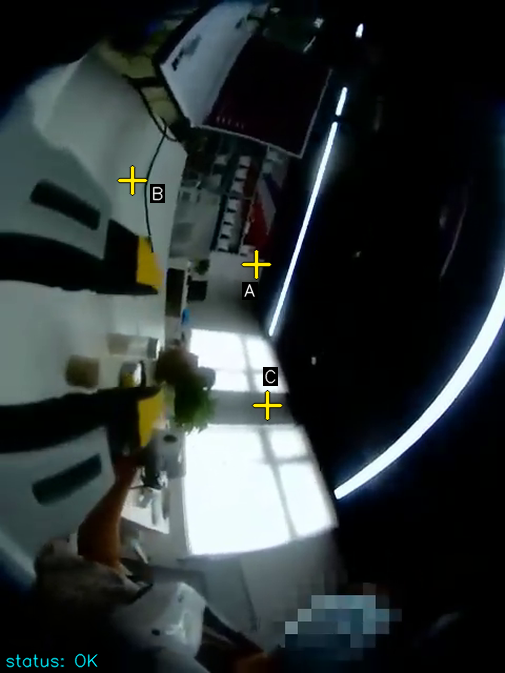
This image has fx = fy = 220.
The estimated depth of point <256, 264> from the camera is 5.48 m.
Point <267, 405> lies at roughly 3.45 m from the camera.
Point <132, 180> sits 0.34 m from the camera.
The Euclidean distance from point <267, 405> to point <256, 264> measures 3.66 m.
